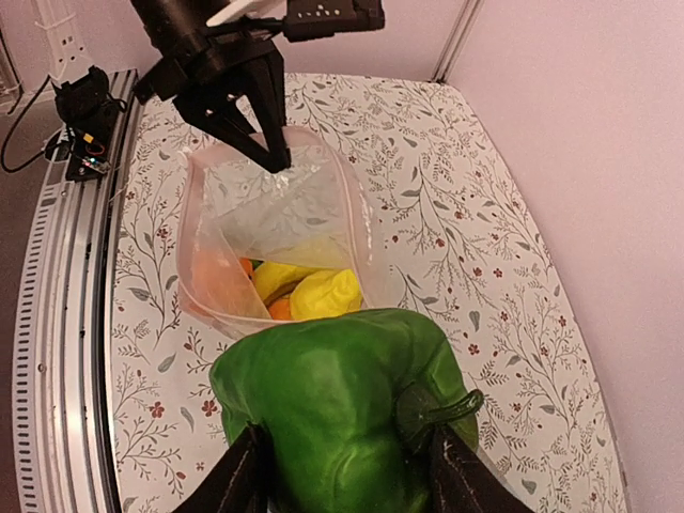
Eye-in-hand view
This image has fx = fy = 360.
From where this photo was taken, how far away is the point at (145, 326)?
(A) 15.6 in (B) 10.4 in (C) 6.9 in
A

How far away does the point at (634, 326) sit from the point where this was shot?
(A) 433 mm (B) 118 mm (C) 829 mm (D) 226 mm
A

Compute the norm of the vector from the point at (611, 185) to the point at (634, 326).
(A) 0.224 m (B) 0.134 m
A

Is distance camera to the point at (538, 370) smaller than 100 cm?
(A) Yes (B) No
A

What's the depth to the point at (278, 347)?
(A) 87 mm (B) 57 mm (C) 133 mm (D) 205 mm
A

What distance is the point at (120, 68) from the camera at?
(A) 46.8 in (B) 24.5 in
B

